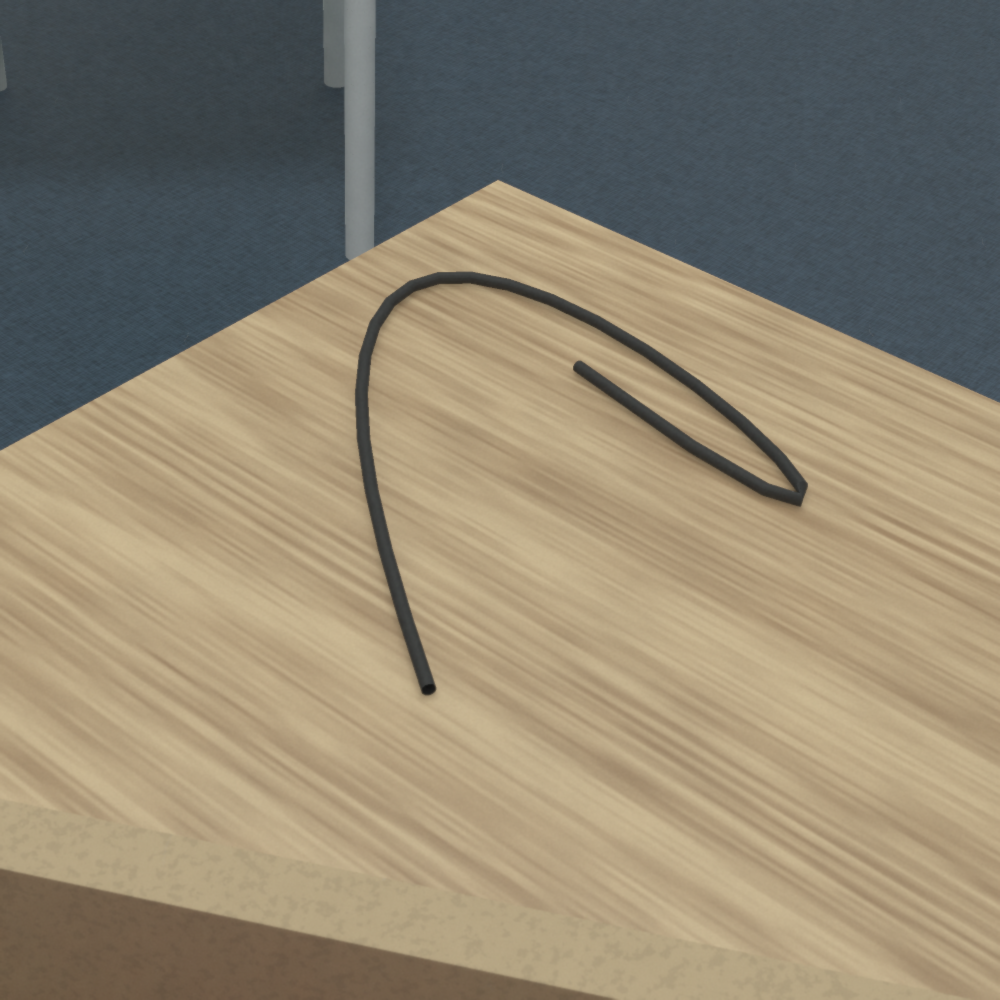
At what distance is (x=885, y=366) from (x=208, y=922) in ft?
1.007

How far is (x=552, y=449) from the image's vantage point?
0.471m

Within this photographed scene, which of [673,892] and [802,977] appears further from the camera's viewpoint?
[673,892]

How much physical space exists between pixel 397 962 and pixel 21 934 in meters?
0.059

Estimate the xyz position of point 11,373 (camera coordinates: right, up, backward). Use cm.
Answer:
(-42.9, 11.1, -160.7)

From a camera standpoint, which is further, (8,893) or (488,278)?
(488,278)

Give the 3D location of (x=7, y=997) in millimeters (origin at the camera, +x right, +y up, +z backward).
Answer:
(-76, -76, -281)

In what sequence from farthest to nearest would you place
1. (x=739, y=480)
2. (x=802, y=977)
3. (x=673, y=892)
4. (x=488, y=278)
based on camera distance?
1. (x=488, y=278)
2. (x=739, y=480)
3. (x=673, y=892)
4. (x=802, y=977)

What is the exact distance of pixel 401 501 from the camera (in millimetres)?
452

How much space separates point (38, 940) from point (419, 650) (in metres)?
0.147

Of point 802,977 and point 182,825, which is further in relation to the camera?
point 182,825

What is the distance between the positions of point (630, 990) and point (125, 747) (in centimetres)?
16.5

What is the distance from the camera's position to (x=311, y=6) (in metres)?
2.245

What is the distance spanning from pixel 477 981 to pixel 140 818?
13.4cm

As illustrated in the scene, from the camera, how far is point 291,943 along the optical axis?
0.257 meters

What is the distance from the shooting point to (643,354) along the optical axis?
0.505 metres

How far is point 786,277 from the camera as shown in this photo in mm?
1797

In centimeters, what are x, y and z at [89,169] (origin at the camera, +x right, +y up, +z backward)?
(-42.6, 34.3, -189.9)

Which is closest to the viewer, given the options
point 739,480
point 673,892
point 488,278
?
point 673,892

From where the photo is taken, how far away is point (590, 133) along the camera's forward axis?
6.615 ft

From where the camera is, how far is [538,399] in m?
0.489

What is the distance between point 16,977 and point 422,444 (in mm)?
218

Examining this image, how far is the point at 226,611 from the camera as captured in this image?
16.42 inches
